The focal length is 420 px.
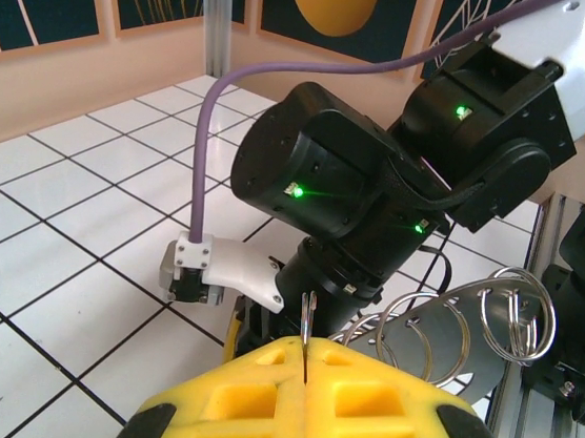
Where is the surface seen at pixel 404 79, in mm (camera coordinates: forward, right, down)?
(735, 201, -251)

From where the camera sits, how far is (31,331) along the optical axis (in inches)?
14.68

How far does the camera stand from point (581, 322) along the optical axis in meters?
0.403

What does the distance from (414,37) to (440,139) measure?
0.563 meters

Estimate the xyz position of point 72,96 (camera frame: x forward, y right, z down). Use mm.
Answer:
(695, -372, -208)

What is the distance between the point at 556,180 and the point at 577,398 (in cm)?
41.5

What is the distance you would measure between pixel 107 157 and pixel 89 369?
1.139 ft

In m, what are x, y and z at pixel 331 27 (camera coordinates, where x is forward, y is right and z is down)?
(0.768, 0.074, -0.359)

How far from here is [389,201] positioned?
225 millimetres

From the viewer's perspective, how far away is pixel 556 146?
8.34 inches

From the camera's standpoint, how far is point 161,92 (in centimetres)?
79.6

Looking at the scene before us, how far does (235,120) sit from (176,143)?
0.133m

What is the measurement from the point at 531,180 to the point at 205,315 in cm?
31.0

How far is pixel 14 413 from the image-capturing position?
31.9 cm

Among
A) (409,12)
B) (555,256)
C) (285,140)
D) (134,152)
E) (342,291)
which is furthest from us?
(409,12)

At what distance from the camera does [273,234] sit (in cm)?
51.6

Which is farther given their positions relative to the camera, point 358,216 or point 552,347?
point 552,347

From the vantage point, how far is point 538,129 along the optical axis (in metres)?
0.201

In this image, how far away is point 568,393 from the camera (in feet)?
1.232

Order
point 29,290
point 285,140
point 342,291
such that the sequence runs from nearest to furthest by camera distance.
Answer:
point 285,140 < point 342,291 < point 29,290

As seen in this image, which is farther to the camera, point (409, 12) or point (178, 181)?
point (409, 12)

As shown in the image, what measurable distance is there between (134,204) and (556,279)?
1.714 feet

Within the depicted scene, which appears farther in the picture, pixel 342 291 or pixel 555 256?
pixel 555 256
